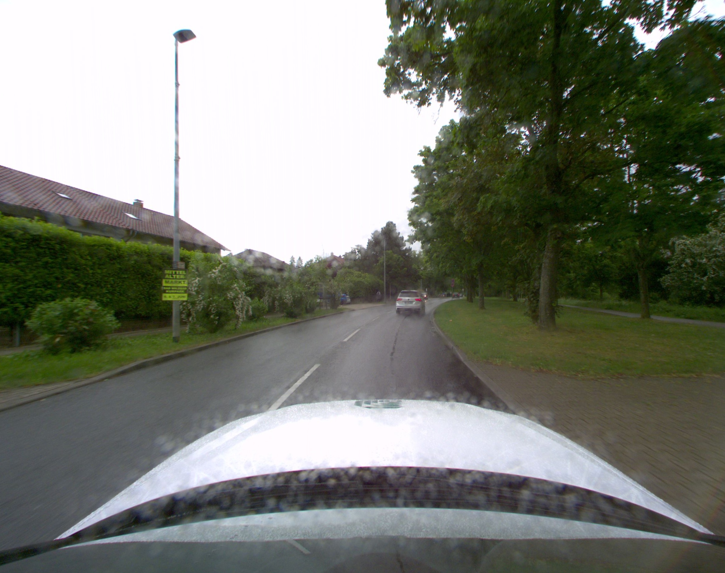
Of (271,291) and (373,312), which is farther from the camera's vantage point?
(373,312)

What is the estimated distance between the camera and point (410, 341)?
8.89m

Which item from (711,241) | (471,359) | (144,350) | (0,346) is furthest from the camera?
(711,241)

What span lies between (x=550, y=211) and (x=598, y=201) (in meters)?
1.42

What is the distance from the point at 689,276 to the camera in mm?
19150

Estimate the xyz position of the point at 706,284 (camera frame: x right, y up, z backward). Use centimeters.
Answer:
(2206, 13, -1772)

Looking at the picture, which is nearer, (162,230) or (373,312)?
(373,312)

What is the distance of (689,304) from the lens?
1903 cm

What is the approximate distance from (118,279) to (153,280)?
125cm

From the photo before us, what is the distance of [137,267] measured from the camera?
36.8 ft

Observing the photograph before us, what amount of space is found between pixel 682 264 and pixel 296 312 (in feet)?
95.1

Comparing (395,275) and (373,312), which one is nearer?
(373,312)

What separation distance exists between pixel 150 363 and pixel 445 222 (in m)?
14.0

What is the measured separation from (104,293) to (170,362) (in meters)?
6.16

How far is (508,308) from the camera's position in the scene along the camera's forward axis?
19321mm

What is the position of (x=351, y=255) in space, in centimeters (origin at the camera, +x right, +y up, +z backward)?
(-189, 574, -5438)

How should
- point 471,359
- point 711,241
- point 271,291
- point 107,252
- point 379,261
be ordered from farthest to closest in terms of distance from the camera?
1. point 379,261
2. point 711,241
3. point 271,291
4. point 107,252
5. point 471,359

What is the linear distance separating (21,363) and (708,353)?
14.0 meters

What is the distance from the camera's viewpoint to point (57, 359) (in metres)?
5.90

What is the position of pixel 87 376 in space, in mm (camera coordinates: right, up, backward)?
(-4553, -1486, -5049)

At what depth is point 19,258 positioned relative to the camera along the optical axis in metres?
8.40

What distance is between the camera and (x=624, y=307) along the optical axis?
78.2 ft

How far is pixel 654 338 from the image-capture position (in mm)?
7865
